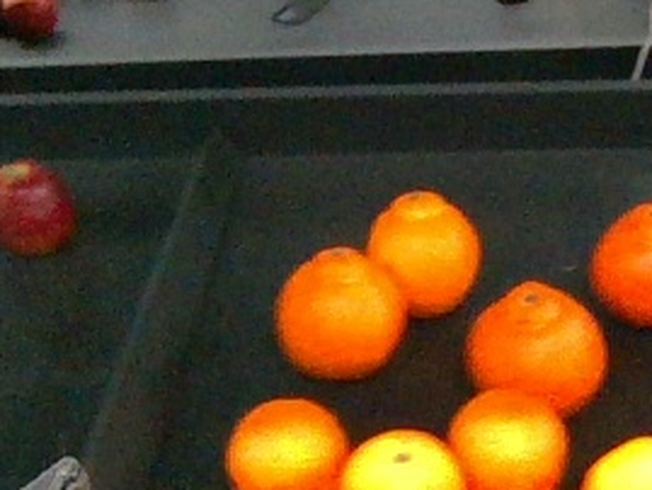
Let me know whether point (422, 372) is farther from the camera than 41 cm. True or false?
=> True.
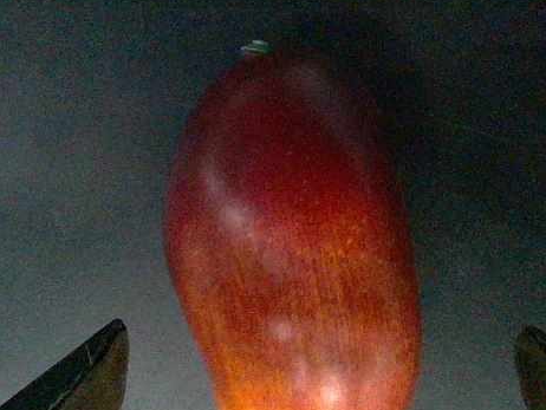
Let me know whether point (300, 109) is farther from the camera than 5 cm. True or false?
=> True.
